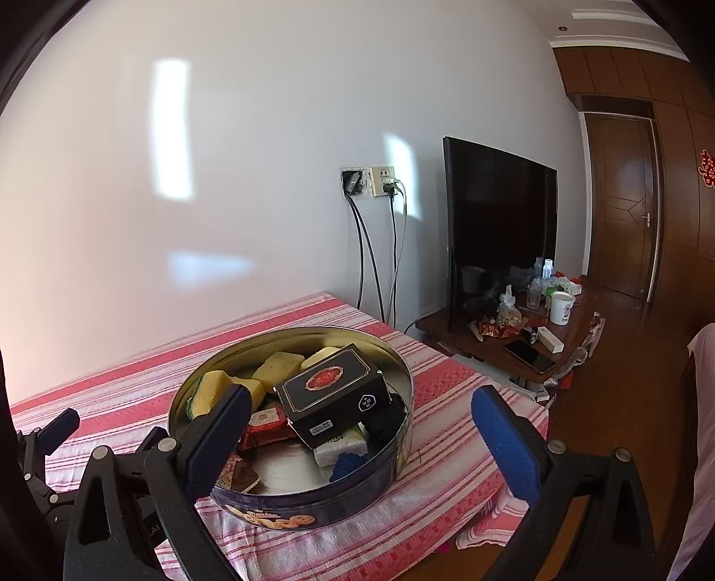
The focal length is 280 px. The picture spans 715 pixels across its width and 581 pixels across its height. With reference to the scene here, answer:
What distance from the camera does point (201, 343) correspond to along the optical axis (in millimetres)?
487

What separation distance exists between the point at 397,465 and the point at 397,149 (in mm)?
771

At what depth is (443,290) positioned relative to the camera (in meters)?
0.962

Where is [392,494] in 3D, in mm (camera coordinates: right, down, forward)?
(28, 161, 198)

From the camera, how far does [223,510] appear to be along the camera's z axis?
17.4cm

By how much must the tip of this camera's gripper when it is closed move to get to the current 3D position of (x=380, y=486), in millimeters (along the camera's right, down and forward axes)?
(15, 107, 60)

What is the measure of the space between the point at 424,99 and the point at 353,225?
1.688 feet

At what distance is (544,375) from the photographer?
0.565 meters

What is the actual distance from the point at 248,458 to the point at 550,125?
229.7cm

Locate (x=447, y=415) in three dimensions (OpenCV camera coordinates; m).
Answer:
(0.097, 0.119, 0.278)

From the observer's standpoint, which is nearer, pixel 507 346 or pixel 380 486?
pixel 380 486

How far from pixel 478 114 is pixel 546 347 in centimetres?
92.7

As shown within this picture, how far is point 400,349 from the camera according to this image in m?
0.414

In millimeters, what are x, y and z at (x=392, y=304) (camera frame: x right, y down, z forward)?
(100, -13, 842)

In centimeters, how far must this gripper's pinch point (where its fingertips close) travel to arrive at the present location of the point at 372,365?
10.3

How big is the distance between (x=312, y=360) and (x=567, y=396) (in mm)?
1235

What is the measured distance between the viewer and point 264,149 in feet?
1.665

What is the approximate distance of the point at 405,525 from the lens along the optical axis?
0.168m

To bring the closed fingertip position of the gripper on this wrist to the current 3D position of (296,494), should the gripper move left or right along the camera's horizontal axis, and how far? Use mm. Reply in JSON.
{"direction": "left", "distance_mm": 42}

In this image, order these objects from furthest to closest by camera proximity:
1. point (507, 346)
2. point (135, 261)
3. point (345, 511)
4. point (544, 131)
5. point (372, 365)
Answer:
point (544, 131)
point (507, 346)
point (135, 261)
point (372, 365)
point (345, 511)

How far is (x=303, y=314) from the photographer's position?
0.575m

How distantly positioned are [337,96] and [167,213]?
0.497 m

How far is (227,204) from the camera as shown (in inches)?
19.95

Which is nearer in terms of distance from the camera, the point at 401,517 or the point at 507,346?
the point at 401,517

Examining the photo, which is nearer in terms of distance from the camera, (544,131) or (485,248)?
(485,248)

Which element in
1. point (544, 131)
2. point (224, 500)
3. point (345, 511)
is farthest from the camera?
point (544, 131)

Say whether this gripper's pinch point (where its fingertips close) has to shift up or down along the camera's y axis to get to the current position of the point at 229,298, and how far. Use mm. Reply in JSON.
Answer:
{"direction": "up", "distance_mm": 60}
